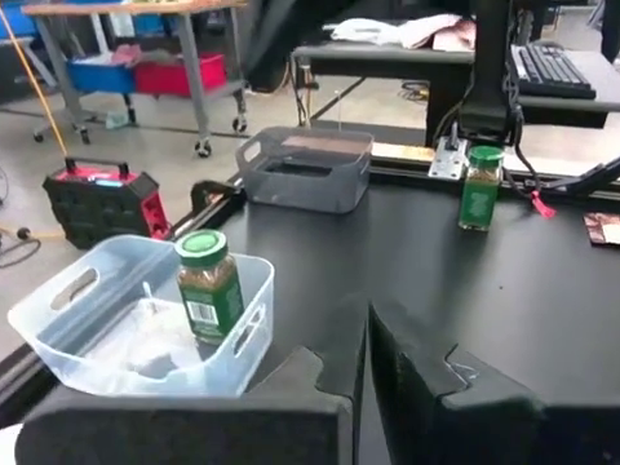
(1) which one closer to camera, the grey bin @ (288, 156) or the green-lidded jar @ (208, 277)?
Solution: The green-lidded jar sits closer.
